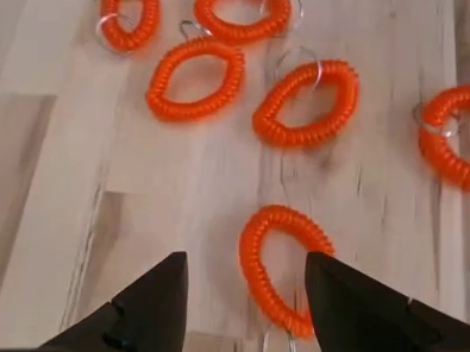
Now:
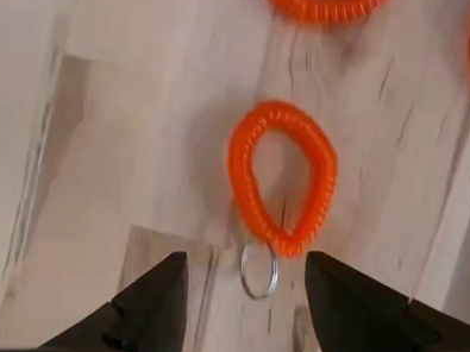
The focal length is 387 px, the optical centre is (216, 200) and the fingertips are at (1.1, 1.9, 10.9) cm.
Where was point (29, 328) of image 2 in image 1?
out of view
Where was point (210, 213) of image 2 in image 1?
[230, 309]
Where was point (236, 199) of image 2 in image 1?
[250, 288]
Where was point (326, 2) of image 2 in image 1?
[300, 130]
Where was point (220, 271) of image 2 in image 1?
out of view
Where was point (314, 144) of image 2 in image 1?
[310, 234]
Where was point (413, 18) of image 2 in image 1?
[370, 135]
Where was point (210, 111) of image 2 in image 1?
[222, 220]
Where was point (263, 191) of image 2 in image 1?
[274, 279]
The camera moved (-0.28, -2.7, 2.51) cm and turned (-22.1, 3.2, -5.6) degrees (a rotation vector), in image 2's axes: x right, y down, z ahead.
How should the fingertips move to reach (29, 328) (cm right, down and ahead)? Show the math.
In image 1: out of view, so can't triangulate
Depth: about 17.3 cm
Right of the camera: about -8.5 cm
Down from the camera: about 5.8 cm
Offset = (right, down, depth) - fingertips = (-8.5, 5.8, 17.3) - (1.1, 1.9, 10.9) = (-9.6, 3.9, 6.4) cm
Between the fingers? no
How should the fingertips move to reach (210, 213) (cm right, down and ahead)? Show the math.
In image 1: (230, 309)
Lens distortion: small
Corrected for the turn = (230, 309) rotated by (22.1, -3.2, 5.6) degrees = (205, 157)
Disparity in y = 157 - 213 = -56 px
Pixels from centre = 157 - 200 = -43 px
Depth = (focal length * move down - pixels from centre * move ahead) / disparity = (387 * (-2.7) - (-43) * 2.51) / (-56) = (-1044.9 - (-107.93)) / (-56) = -936.97 / (-56) = 16.7 cm
Right of the camera = (x - centre x) * depth / focal length = (210 - 216) * 16.7 / 387 = -0.3 cm
Down from the camera = (y - centre y) * depth / focal length = (213 - 200) * 16.7 / 387 = 0.6 cm
Offset = (right, down, depth) - fingertips = (-0.3, 0.6, 16.7) - (1.1, 1.9, 10.9) = (-1.4, -1.3, 5.8) cm
Between the fingers? no
